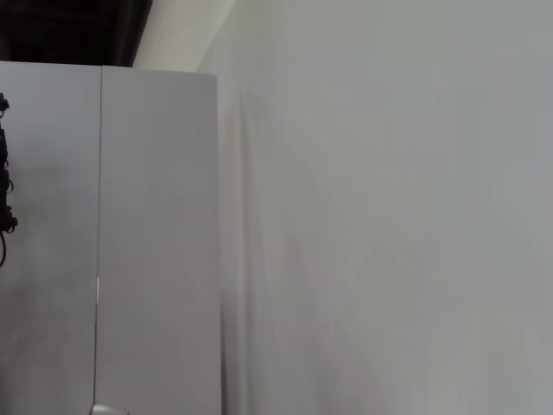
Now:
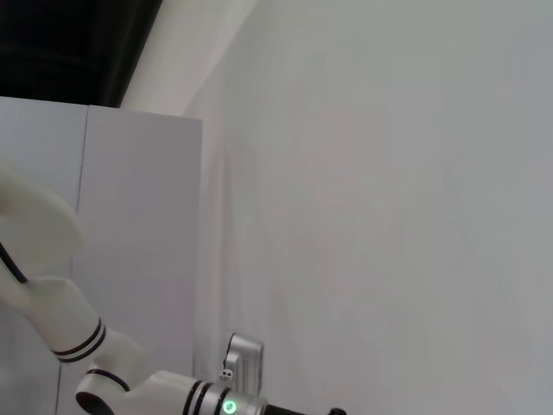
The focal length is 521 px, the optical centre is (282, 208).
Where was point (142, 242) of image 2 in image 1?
[164, 200]
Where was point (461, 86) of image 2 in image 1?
[474, 33]
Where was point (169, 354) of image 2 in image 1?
[197, 306]
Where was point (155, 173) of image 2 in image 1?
[172, 131]
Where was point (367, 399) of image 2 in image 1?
[386, 342]
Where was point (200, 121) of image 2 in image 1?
[214, 76]
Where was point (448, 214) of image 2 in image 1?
[462, 165]
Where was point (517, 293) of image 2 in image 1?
[528, 240]
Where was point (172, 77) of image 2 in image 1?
[183, 31]
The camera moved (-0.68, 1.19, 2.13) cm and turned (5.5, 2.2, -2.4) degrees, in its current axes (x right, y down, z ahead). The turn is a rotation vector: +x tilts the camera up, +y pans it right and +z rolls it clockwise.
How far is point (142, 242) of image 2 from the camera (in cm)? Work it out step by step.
Match in image 1: (164, 200)
Lens distortion: small
Corrected for the turn = (164, 200) rotated by (-5.5, -2.2, 2.4) degrees = (142, 245)
Parallax in y = 245 - 242 = 3 px, too small to triangulate
Depth ≈ 165.1 cm
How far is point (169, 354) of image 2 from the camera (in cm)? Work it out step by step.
Match in image 1: (197, 306)
Lens distortion: small
Corrected for the turn = (197, 306) rotated by (-5.5, -2.2, 2.4) degrees = (169, 356)
Parallax in y = 356 - 354 = 2 px, too small to triangulate
Depth ≈ 161.1 cm
